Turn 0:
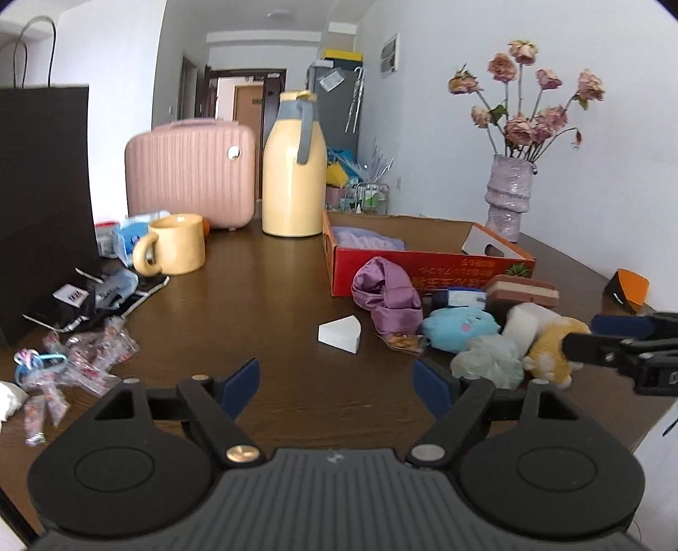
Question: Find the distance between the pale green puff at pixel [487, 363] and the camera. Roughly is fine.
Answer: Roughly 25 centimeters.

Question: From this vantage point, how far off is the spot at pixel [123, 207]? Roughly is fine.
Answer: Roughly 240 centimeters.

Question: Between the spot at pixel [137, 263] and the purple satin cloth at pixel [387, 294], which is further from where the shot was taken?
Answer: The spot at pixel [137, 263].

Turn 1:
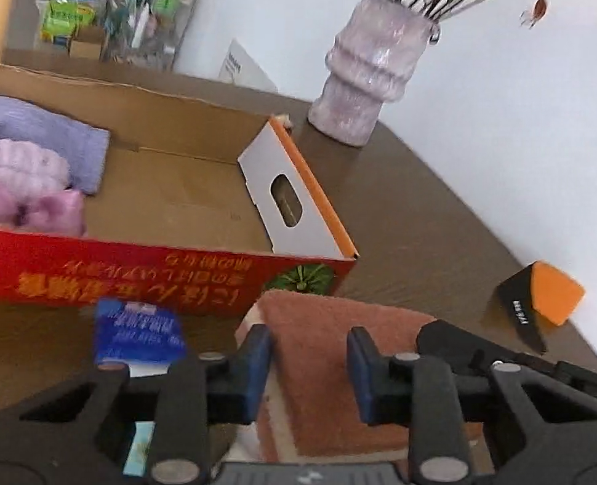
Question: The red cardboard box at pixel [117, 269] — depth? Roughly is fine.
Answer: Roughly 27 centimeters.

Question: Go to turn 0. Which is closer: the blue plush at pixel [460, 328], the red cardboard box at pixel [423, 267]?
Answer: The blue plush.

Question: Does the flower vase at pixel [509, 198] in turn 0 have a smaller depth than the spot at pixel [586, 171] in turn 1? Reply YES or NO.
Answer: NO.

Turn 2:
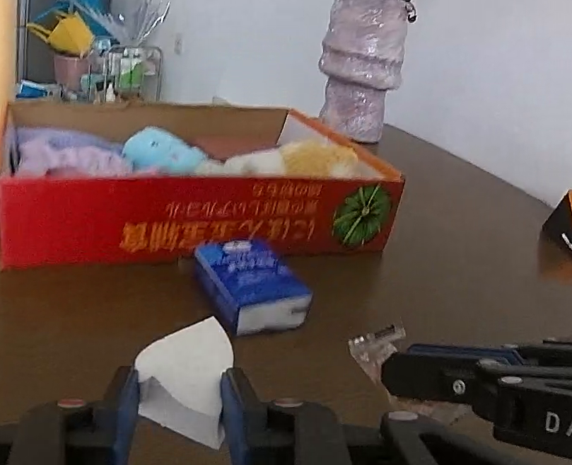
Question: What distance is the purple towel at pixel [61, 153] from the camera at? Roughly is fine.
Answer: Roughly 42 centimeters.

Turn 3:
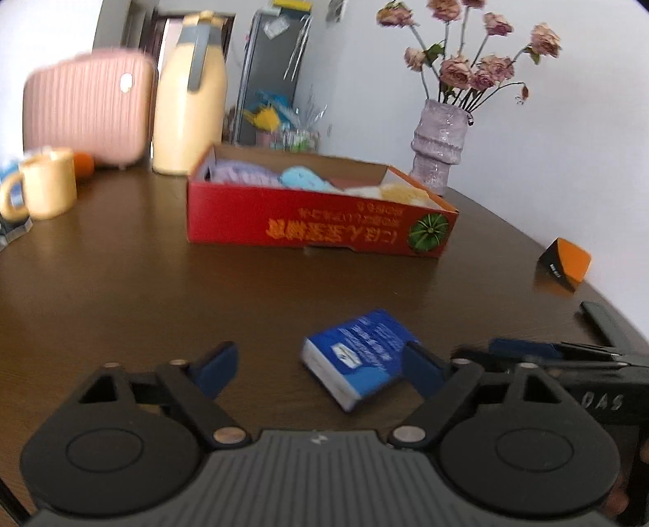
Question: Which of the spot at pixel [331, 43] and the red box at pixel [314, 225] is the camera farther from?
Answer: The spot at pixel [331, 43].

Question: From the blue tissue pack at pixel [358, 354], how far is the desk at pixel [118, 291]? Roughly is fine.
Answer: Roughly 20 centimeters.

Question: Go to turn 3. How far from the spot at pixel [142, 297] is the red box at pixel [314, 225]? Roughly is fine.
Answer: Roughly 19 centimeters.

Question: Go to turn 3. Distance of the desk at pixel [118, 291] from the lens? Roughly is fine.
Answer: Roughly 22 centimeters.

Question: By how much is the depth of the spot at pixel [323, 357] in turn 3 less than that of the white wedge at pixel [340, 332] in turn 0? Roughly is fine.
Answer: 14 centimeters.

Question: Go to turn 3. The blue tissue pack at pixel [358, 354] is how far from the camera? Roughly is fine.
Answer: Roughly 19 centimeters.

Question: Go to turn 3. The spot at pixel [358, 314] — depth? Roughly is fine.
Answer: Roughly 27 centimeters.

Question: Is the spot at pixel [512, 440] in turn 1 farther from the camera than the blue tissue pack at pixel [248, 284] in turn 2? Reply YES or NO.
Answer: NO.

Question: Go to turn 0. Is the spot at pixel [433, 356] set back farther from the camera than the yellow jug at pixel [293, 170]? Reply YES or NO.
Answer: NO.

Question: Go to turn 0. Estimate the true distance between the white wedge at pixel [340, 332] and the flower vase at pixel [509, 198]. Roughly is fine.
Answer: Roughly 70 centimeters.

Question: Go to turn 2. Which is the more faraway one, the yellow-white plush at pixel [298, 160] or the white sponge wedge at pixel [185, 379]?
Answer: The yellow-white plush.

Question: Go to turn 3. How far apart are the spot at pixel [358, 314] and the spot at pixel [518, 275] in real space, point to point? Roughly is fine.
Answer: Roughly 33 centimeters.

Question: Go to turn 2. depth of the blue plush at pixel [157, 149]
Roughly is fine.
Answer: Roughly 50 centimeters.

